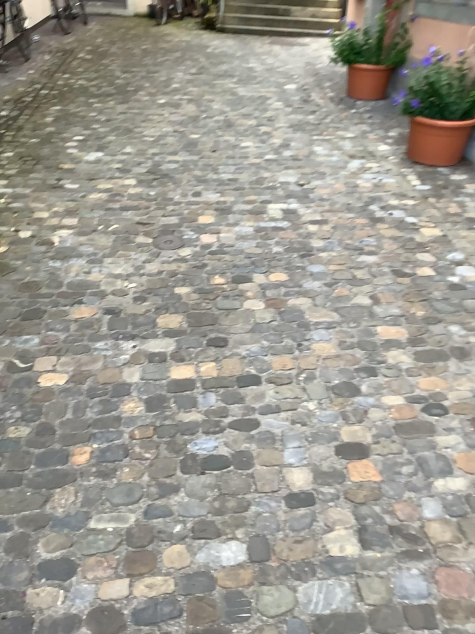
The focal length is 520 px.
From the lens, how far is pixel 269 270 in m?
2.80

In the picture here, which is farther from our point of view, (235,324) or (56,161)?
(56,161)

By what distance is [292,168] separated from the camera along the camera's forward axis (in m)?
4.00

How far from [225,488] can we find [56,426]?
0.67 metres

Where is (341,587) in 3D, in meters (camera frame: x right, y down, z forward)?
(0.29, 0.77, 1.43)

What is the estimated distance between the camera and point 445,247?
3039 mm

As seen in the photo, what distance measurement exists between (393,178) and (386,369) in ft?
7.21

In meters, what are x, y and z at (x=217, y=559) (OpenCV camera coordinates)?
(-0.05, 0.72, 1.50)

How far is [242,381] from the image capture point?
82.9 inches

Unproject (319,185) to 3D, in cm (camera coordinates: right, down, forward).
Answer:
(60, -90, 374)

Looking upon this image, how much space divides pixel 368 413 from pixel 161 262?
1.42 m

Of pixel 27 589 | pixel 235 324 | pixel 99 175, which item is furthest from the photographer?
pixel 99 175

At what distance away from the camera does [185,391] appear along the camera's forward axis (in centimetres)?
206

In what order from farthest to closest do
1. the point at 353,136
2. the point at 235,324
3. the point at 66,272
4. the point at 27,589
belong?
the point at 353,136 > the point at 66,272 > the point at 235,324 > the point at 27,589

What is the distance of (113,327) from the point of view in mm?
2381

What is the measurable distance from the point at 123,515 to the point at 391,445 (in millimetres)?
945

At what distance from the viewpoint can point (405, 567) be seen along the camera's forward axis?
1484 millimetres

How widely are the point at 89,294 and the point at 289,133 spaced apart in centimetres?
286

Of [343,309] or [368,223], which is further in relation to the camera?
[368,223]

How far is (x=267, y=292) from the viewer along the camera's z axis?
2.63 meters

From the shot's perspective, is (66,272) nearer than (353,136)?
Yes

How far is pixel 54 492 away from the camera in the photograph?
1676 mm

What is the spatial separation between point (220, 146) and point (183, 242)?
5.48 feet
